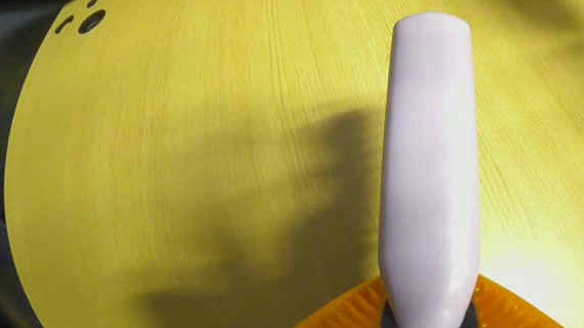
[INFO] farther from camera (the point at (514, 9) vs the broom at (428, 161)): point at (514, 9)
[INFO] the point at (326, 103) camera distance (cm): 25.5
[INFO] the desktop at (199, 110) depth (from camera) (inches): 10.7
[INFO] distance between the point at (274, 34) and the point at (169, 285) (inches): 10.2
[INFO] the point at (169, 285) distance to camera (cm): 22.5
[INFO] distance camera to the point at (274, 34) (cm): 29.2
